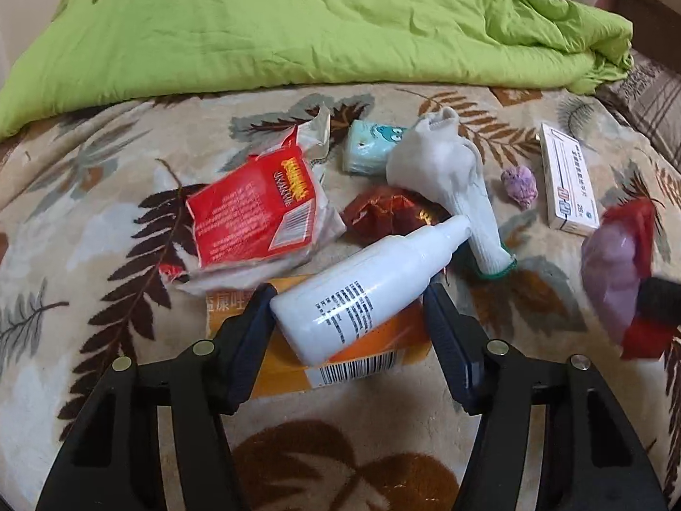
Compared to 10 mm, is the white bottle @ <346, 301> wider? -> yep
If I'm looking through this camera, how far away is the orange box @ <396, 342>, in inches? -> The orange box @ <396, 342> sits about 4.4 in away.
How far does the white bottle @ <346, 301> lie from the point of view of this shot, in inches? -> Approximately 3.9 in.
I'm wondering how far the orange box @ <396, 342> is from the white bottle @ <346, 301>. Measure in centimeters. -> Somewhere around 3.4 cm.
